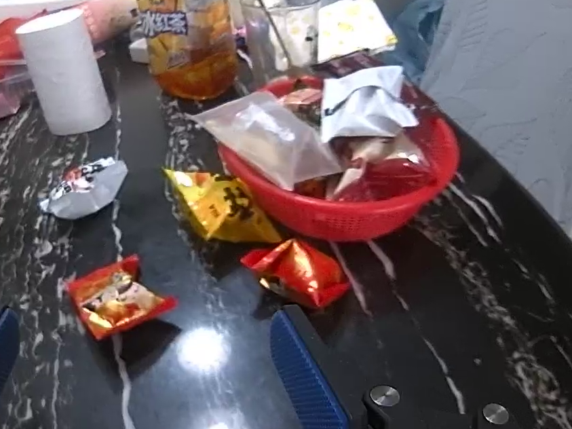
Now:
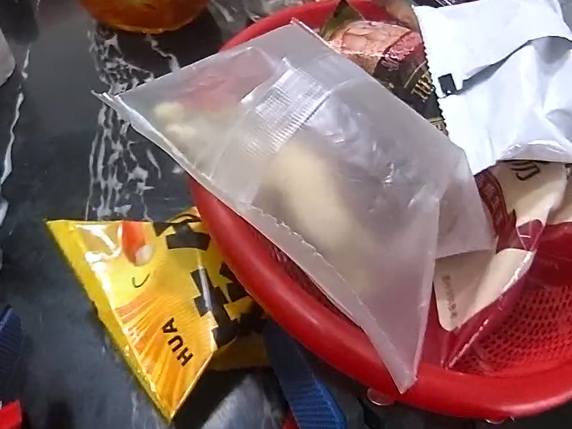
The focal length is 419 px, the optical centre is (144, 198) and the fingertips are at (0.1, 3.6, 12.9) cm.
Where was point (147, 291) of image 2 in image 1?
[205, 196]
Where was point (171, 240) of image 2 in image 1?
[216, 179]
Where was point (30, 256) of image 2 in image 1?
[134, 202]
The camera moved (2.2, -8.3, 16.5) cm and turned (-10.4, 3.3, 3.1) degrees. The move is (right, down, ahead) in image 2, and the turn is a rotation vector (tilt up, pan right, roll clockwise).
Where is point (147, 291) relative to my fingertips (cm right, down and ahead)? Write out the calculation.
Match in image 1: (205, 196)
Lens distortion: small
Corrected for the turn = (205, 196) rotated by (10.4, -3.3, -3.1) degrees = (179, 117)
Parallax in y = 117 - 291 = -174 px
Pixels from centre = 117 - 198 = -81 px
Depth = (focal length × move down - pixels from centre × move ahead) / parallax = (419 × (-8.3) - (-81) × 16.5) / (-174) = (-3477.7 - (-1336.5)) / (-174) = -2141.2 / (-174) = 12.3 cm
Right of the camera = (x - centre x) × depth / focal length = (147 - 144) × 12.3 / 419 = 0.1 cm
Down from the camera = (y - centre y) × depth / focal length = (291 - 198) × 12.3 / 419 = 2.7 cm
Offset = (right, down, depth) - fingertips = (0.1, 2.7, 12.3) - (0.1, 3.6, 12.9) = (0.0, -0.9, -0.6) cm
If I closed now, would that point be between the fingertips? yes
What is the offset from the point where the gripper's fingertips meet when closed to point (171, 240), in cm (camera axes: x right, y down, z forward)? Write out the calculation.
Match in image 1: (216, 179)
Lens distortion: small
Corrected for the turn = (216, 179) rotated by (10.4, -3.3, -3.1) degrees = (190, 98)
Parallax in y = 98 - 240 = -142 px
Pixels from centre = 98 - 198 = -100 px
Depth = (focal length × move down - pixels from centre × move ahead) / parallax = (419 × (-8.3) - (-100) × 16.5) / (-142) = (-3477.7 - (-1650)) / (-142) = -1827.7 / (-142) = 12.9 cm
Right of the camera = (x - centre x) × depth / focal length = (171 - 144) × 12.9 / 419 = 0.8 cm
Down from the camera = (y - centre y) × depth / focal length = (240 - 198) × 12.9 / 419 = 1.3 cm
Offset = (right, down, depth) - fingertips = (0.8, 1.3, 12.9) - (0.1, 3.6, 12.9) = (0.7, -2.3, 0.0) cm
If I closed now, would that point be between the fingertips? no
